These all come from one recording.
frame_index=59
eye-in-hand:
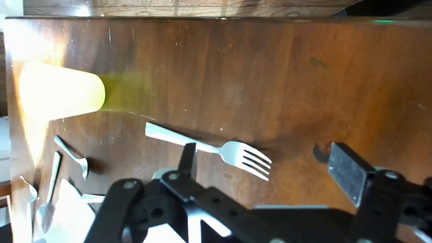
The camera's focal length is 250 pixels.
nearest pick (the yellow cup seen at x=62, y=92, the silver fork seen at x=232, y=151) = The silver fork.
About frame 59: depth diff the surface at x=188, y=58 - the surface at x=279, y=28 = 6 centimetres.
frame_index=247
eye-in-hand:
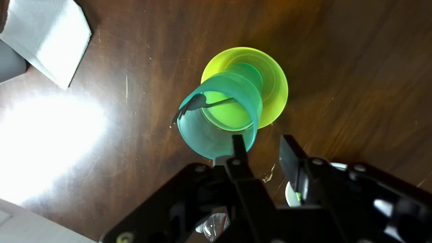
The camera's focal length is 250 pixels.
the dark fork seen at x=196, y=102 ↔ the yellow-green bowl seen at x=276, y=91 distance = 12 centimetres.
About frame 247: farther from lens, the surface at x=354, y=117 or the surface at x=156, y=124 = The surface at x=156, y=124.
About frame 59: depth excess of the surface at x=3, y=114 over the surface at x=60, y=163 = 194 centimetres.
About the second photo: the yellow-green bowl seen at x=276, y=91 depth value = 35 centimetres.
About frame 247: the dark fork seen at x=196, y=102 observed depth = 29 centimetres.
